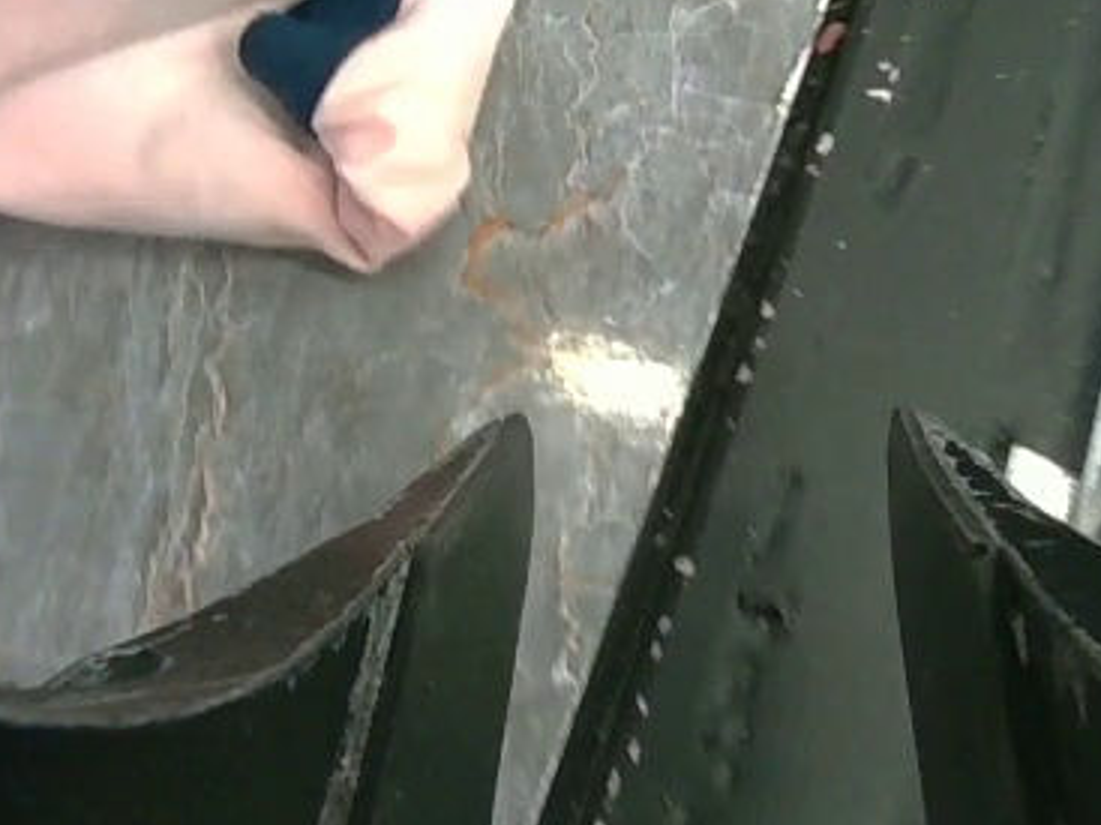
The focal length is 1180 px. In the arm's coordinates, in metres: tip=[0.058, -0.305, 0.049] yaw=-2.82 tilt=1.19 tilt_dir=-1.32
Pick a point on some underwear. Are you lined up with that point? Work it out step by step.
Underwear: pixel (82, 103)
Where the gripper would land if lowered vertically: (674, 495)
Error right in the image: about -0.088 m
Error up in the image: about 0.050 m
Image right, in the arm's axes = (cos(yaw), sin(yaw)) = (cos(-2.82), sin(-2.82)) = (-0.949, -0.316)
Image up, in the arm's axes = (-sin(yaw), cos(yaw)) = (0.316, -0.949)
Move = error right * image right + error up * image up = -0.088 * (-0.949, -0.316) + 0.050 * (0.316, -0.949) = (0.099, -0.020) m
Goal = tip + move = (0.058, -0.305) + (0.099, -0.020) = (0.157, -0.325) m
Length of the move = sqrt(0.099^2 + (-0.020)^2) = 0.101 m
Lined up (within 0.02 m)? 0.101 >= 0.02, so no
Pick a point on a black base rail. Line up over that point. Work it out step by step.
Black base rail: pixel (1066, 118)
Where the gripper would land if lowered vertically: (674, 495)
Error right in the image: about 0.073 m
Error up in the image: about 0.071 m
Image right, in the arm's axes = (cos(yaw), sin(yaw)) = (cos(-2.82), sin(-2.82)) = (-0.949, -0.316)
Image up, in the arm's axes = (-sin(yaw), cos(yaw)) = (0.316, -0.949)
Move = error right * image right + error up * image up = 0.073 * (-0.949, -0.316) + 0.071 * (0.316, -0.949) = (-0.047, -0.090) m
Goal = tip + move = (0.058, -0.305) + (-0.047, -0.090) = (0.011, -0.395) m
Length of the move = sqrt((-0.047)^2 + (-0.090)^2) = 0.102 m
Lined up already (within 0.02 m)? 0.102 >= 0.02, so no
